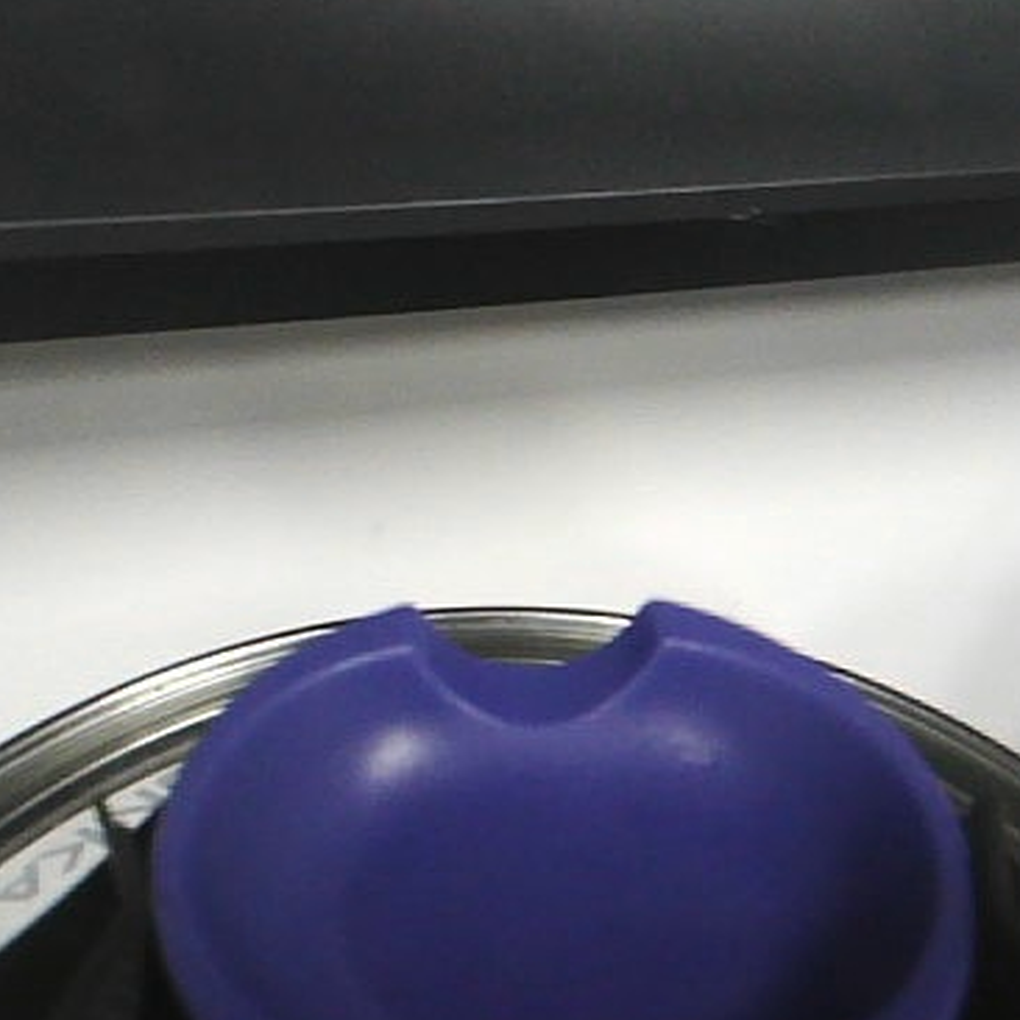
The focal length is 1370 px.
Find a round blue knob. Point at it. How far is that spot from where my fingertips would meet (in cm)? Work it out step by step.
Where the fingertips would meet: at (565, 895), depth ≈ 11.6 cm
Round blue knob: at (597, 937), depth ≈ 11.0 cm
Ahead = object depth - fingertip depth = 11.0 - 11.6 = -0.6 cm
Right of the fingertips ≈ 0.3 cm
Down from the fingertips ≈ 0.2 cm
Distance = sqrt(ahead^2 + right^2 + down^2) = sqrt((-0.6)^2 + 0.3^2 + 0.2^2) = 0.7 cm
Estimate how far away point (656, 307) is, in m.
0.35
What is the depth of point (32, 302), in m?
0.23
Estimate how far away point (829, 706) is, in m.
0.12
